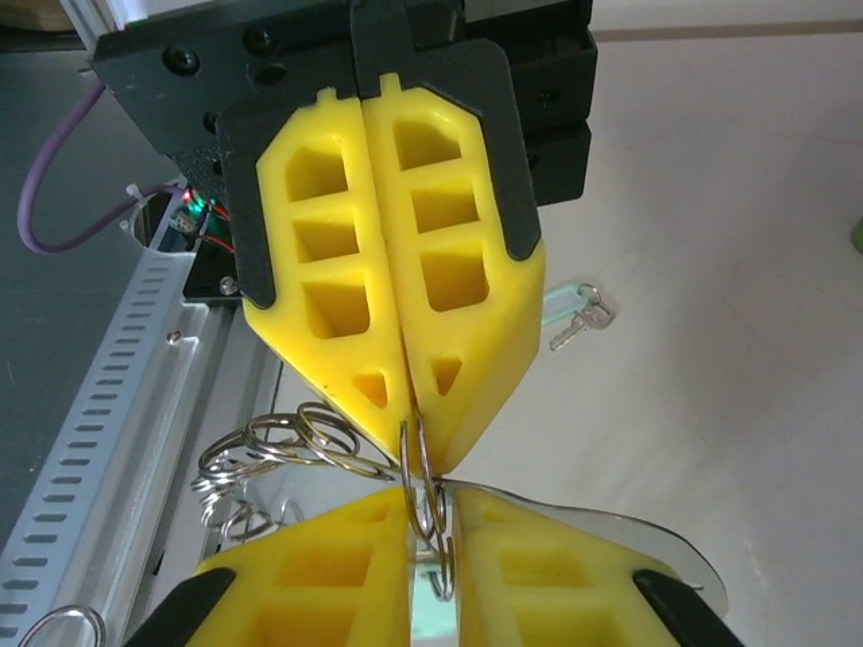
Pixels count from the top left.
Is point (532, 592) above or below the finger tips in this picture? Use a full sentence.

In the picture, point (532, 592) is below the finger tips.

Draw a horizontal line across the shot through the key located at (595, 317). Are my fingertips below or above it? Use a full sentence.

In the shot, the fingertips are below the key located at (595, 317).

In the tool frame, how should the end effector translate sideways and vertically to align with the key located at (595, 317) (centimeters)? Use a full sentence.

The in-plane displacement from the gripper axis to the key located at (595, 317) amounts to 10.7 cm to the right and 8.2 cm down.

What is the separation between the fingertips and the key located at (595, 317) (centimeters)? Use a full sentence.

The Euclidean distance from the gripper fingertips to the key located at (595, 317) is 28.3 cm.

